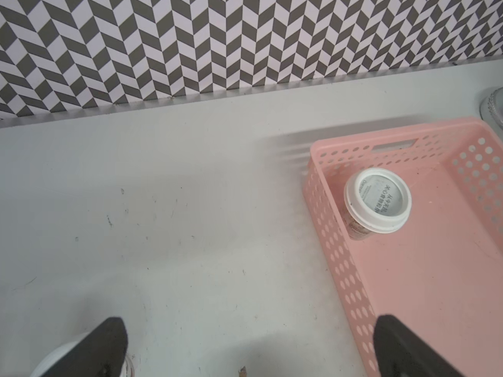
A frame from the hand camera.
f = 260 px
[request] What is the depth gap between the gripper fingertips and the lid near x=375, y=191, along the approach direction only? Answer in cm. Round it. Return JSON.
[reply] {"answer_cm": 19}
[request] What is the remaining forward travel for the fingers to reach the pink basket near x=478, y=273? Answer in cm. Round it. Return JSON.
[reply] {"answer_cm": 18}
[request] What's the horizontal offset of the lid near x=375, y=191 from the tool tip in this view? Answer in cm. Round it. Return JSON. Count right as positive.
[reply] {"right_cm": 16}
